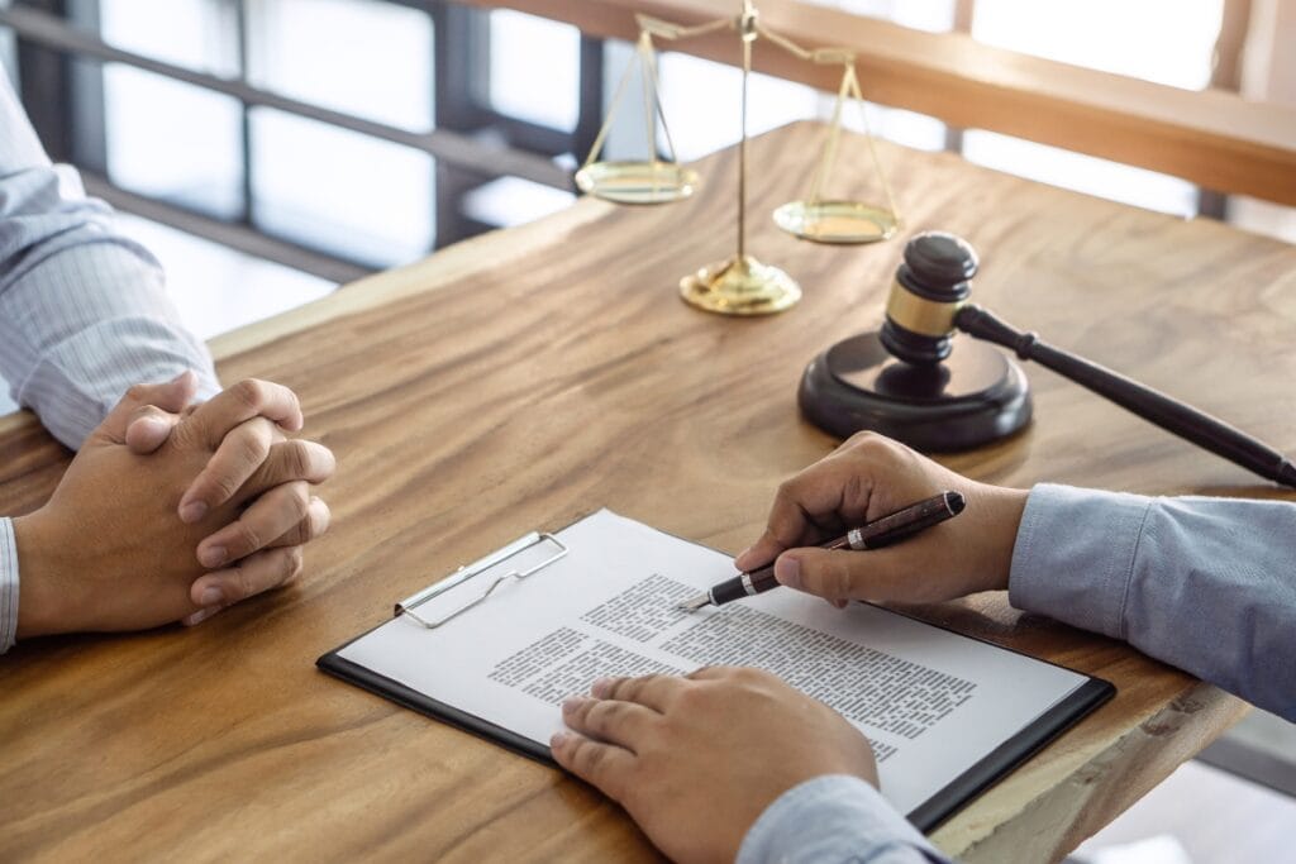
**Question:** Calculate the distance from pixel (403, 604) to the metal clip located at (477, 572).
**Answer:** 4.4 cm

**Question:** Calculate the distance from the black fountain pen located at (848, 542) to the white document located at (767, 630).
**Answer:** 5.5 cm

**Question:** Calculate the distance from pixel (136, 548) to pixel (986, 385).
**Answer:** 45.0 cm

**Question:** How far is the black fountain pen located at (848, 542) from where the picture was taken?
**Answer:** 114.6 cm

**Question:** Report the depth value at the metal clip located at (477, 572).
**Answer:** 117.2 cm

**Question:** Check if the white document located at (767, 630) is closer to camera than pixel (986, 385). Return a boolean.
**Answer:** true

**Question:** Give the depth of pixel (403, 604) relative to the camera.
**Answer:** 114.4 cm

